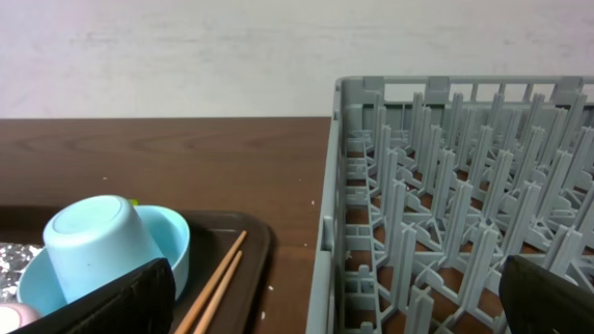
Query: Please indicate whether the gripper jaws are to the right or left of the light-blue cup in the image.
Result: right
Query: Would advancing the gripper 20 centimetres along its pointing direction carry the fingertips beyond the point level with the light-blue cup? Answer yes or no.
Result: yes
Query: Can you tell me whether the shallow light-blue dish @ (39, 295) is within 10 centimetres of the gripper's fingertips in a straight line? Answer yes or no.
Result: no
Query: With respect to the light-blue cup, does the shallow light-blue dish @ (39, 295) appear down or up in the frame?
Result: down
